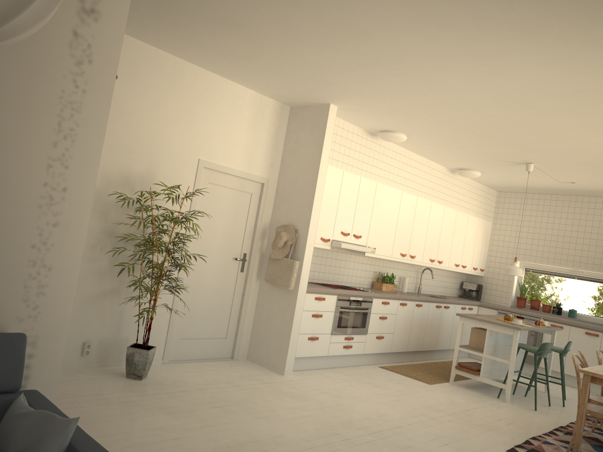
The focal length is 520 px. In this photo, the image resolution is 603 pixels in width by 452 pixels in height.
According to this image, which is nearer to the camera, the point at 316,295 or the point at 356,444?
the point at 356,444

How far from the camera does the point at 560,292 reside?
335 inches

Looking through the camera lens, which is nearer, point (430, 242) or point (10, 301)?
point (10, 301)

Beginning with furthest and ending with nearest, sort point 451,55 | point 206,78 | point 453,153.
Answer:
point 453,153, point 206,78, point 451,55

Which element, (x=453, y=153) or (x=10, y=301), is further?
(x=453, y=153)

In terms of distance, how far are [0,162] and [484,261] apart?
27.1ft

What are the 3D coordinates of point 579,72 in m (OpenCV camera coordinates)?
(1.96, -1.06, 3.69)

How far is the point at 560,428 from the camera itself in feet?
16.8

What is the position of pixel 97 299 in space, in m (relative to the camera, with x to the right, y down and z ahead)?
(-1.77, 0.68, 4.54)

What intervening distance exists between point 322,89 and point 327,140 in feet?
2.05

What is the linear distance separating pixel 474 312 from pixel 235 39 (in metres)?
6.26

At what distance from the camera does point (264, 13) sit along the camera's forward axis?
11.8ft

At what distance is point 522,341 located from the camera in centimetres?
697

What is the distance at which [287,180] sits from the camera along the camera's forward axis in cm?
581

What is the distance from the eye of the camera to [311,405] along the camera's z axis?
4.55 metres

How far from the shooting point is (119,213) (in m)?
4.61

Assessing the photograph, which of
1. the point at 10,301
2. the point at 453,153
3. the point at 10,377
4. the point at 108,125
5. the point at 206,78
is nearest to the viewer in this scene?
the point at 10,377

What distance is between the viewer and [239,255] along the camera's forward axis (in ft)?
18.6

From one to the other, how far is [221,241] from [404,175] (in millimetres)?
2928

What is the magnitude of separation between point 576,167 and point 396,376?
343 centimetres

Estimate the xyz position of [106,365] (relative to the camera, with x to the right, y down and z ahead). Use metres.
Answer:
(-1.74, 1.28, 4.64)

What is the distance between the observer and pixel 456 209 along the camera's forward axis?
8.30 metres

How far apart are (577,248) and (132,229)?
689cm
